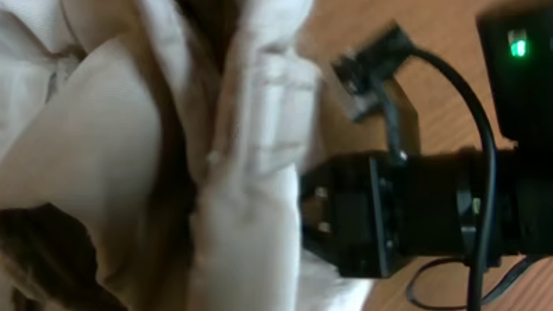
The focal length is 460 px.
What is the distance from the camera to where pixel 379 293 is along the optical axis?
1.167ft

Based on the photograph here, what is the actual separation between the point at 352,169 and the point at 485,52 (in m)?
0.080

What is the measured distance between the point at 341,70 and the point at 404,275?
193mm

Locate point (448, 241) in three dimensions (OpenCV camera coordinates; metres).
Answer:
(0.083, 0.043, 0.228)

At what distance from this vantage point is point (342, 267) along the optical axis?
0.790ft

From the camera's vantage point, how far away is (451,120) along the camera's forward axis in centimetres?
41.2

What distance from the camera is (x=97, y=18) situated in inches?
10.24

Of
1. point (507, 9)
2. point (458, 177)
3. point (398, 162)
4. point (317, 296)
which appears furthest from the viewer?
point (317, 296)

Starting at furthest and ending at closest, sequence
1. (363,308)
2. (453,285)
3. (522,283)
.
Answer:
(522,283)
(453,285)
(363,308)

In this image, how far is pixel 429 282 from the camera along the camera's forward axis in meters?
0.381

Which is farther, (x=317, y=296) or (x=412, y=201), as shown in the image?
(x=317, y=296)

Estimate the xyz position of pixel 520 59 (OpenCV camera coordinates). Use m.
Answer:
(0.095, -0.038, 0.190)

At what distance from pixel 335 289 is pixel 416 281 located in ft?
0.334

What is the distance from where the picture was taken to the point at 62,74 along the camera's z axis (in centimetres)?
25.1

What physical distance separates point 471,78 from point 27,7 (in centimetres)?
36.4

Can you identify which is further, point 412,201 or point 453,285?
point 453,285

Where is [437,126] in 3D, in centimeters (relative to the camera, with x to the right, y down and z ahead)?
(13.6, -2.4, 40.4)

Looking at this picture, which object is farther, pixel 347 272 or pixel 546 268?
pixel 546 268

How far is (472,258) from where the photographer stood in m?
0.225

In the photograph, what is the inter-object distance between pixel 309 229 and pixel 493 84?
117 mm

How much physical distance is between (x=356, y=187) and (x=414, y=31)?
0.220 m

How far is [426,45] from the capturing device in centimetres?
40.8

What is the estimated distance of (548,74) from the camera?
0.613 feet
